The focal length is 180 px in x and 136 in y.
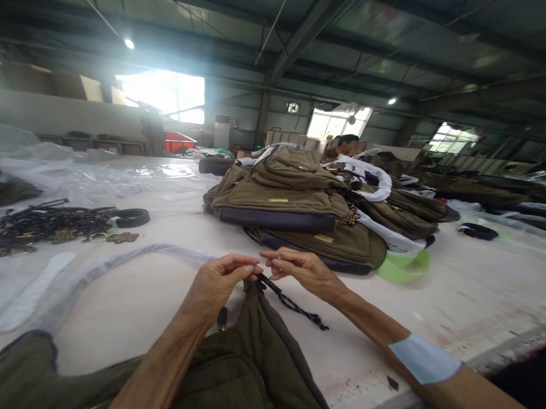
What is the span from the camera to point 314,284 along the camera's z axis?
0.843ft

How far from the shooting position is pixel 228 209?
0.406 metres

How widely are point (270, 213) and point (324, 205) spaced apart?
0.123 m

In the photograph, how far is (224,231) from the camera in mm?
522

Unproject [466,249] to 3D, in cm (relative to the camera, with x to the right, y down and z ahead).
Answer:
(62.5, 19.3, 63.9)

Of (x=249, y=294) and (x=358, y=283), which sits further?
(x=358, y=283)

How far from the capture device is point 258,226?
40.6 centimetres

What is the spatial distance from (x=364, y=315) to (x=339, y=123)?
965.9cm

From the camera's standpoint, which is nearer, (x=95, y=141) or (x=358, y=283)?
(x=358, y=283)

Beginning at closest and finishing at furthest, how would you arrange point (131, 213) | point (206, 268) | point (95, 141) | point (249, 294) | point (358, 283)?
1. point (206, 268)
2. point (249, 294)
3. point (358, 283)
4. point (131, 213)
5. point (95, 141)

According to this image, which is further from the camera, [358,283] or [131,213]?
[131,213]

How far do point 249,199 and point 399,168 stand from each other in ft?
4.098

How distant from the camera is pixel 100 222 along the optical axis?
0.414 meters

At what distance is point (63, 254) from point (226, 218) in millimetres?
351

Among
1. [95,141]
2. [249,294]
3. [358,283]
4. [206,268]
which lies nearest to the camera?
[206,268]

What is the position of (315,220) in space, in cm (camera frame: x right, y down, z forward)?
(9.1, 4.5, 39.9)

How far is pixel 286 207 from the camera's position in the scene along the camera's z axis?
1.319 feet

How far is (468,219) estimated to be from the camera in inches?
33.93

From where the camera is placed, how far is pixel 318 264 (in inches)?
10.68

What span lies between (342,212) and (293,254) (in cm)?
19.3

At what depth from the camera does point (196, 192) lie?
775 millimetres

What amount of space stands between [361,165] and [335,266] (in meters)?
0.446

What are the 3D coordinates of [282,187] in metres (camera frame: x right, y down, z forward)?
(0.023, -0.058, 0.449)
